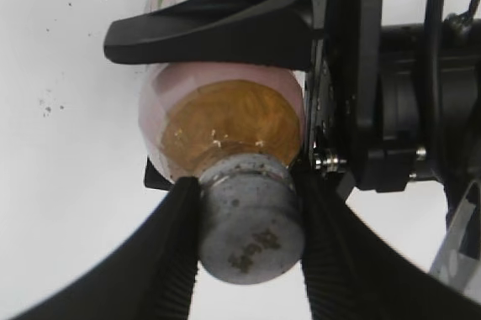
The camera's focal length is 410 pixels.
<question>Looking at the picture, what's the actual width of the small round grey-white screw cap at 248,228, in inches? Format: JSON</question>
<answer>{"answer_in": 1.0}</answer>
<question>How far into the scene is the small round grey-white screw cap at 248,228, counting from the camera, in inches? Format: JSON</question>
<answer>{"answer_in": 4.0}</answer>
